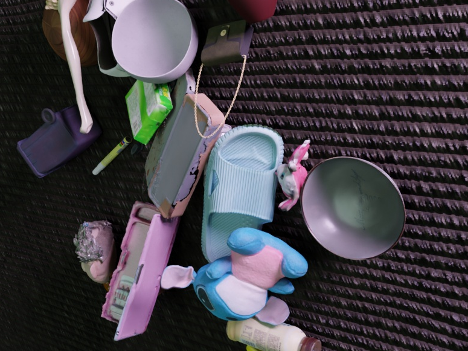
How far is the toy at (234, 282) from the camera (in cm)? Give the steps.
Edges: (169, 266), (284, 322)
True span parallel to the image plane: about 20.0 cm
Span in pixels = sqrt((284 - 169)^2 + (322 - 266)^2) = 128 px
Focal length: about 550 px
Depth = focal length * true span / span in pixels = 550 * 20.0 / 128 = 85.9 cm
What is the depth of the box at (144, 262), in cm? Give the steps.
Edges: (155, 207), (115, 340)
True span parallel to the image plane: about 24.5 cm
Span in pixels = sqrt((155 - 115)^2 + (340 - 207)^2) = 139 px
Depth = focal length * true span / span in pixels = 550 * 24.5 / 139 = 96.9 cm
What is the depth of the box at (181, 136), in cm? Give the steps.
Edges: (206, 96), (160, 212)
True span parallel to the image plane: about 20.5 cm
Span in pixels = sqrt((206 - 160)^2 + (212 - 96)^2) = 125 px
Depth = focal length * true span / span in pixels = 550 * 20.5 / 125 = 90.2 cm
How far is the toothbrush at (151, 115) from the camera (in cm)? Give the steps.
Edges: (144, 82), (144, 144)
True span parallel to the image plane: about 10.9 cm
Span in pixels = 144 - 82 = 62 px
Depth = focal length * true span / span in pixels = 550 * 10.9 / 62 = 96.7 cm
